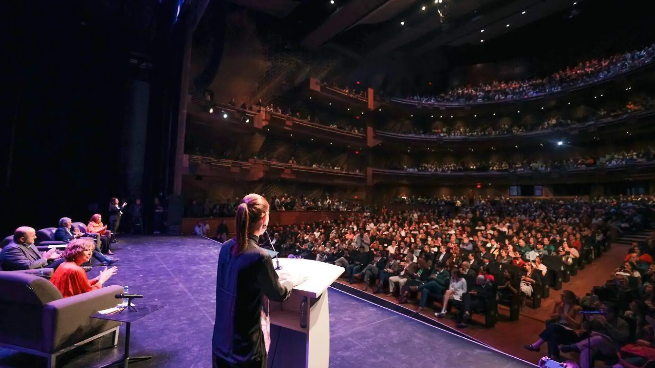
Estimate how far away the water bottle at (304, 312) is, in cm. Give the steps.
Opposite edges: (305, 296), (303, 328)
True size ≈ 18.3 cm
Size in the image = √((305 - 303)² + (328 - 296)²) = 32 px
Focal length ≈ 320 px
Depth = focal length × true size / size in the image = 320 × 18.3 / 32 = 183.0 cm
